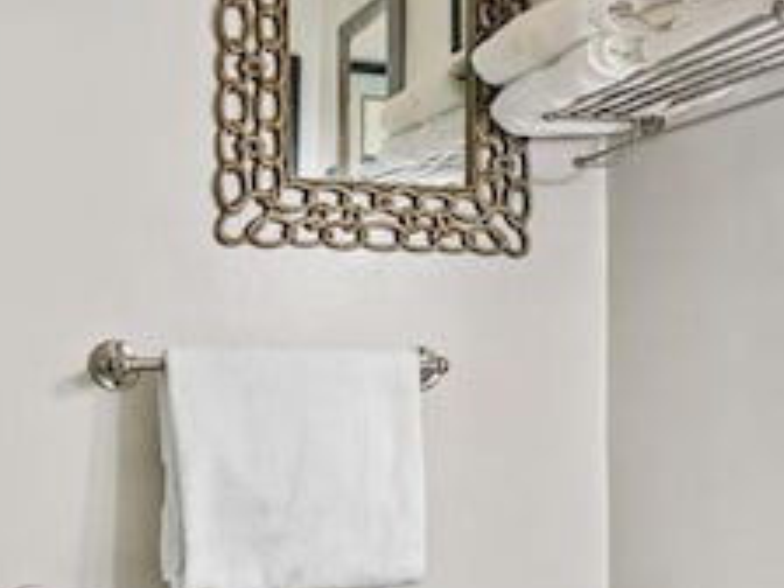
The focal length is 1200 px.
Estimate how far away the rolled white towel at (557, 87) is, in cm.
164.1
